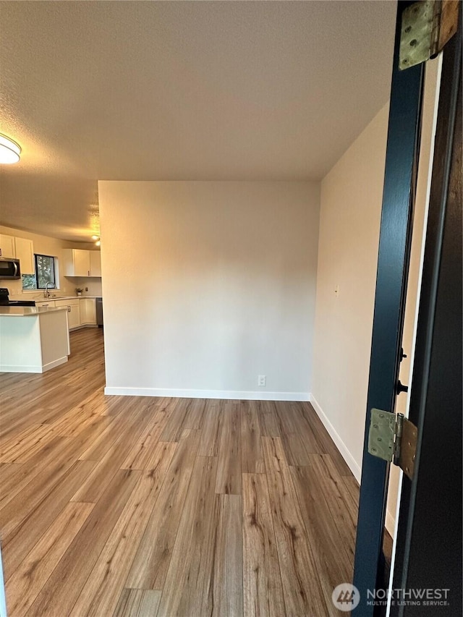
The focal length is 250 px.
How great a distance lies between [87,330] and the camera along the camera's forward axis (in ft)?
22.6

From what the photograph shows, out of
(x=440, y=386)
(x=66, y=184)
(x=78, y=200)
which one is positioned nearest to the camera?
(x=440, y=386)

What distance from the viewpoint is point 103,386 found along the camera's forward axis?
331cm

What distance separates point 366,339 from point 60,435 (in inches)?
103

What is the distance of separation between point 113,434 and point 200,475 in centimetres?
97

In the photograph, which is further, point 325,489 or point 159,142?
point 159,142

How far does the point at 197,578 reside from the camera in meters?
1.14

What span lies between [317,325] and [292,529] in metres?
1.79

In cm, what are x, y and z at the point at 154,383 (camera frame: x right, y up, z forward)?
(-91, -88, 300)

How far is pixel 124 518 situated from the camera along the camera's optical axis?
4.69 feet

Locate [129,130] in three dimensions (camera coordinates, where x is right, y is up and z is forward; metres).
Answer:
(-0.73, 1.28, 1.83)

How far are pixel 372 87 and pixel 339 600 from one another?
251 cm

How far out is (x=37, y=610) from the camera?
1.02m

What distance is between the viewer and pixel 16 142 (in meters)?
1.99

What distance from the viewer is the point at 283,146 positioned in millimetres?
2006

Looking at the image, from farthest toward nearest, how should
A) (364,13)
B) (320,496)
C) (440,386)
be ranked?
(320,496)
(364,13)
(440,386)

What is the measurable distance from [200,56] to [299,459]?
2.58 metres

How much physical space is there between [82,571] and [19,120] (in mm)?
2648

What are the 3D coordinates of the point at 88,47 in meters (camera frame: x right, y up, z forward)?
(-0.67, 1.22, 1.18)

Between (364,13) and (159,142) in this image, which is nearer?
(364,13)

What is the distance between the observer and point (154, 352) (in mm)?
2965

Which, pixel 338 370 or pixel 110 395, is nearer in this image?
pixel 338 370

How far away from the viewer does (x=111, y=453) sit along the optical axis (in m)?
2.00
